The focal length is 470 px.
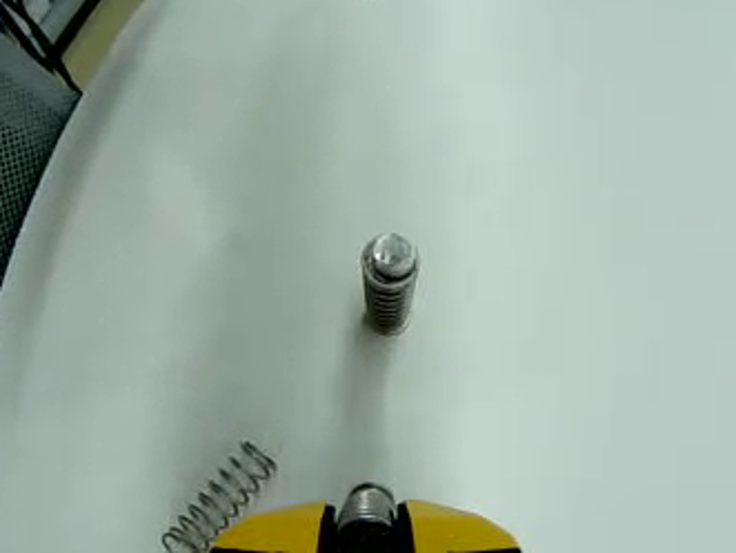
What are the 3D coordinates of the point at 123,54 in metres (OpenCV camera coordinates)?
(-0.152, -0.140, 0.240)

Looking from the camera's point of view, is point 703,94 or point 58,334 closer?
point 58,334

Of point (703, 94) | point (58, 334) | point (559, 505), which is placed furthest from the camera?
point (703, 94)

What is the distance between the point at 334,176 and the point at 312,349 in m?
0.08

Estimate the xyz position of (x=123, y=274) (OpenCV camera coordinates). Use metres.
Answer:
(-0.107, -0.001, 0.186)

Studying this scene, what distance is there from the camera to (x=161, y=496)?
0.15 metres

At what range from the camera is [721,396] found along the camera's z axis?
0.521ft

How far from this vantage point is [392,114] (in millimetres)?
212

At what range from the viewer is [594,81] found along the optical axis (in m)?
0.22

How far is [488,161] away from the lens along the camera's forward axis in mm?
201

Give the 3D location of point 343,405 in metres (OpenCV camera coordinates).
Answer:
(-0.009, 0.047, 0.165)

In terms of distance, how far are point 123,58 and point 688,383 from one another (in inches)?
13.68

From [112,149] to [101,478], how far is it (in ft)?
0.53

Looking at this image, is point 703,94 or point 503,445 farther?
point 703,94

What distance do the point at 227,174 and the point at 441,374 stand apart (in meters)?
0.13

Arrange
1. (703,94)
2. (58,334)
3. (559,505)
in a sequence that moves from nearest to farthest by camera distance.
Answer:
(559,505)
(58,334)
(703,94)

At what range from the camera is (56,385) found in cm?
16.8

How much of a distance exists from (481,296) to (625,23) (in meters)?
0.23

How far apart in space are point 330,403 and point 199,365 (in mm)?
53

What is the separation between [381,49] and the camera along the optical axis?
0.23 m

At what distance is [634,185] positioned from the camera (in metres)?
0.20

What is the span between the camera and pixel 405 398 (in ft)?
0.54

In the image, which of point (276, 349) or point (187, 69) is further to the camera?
point (187, 69)
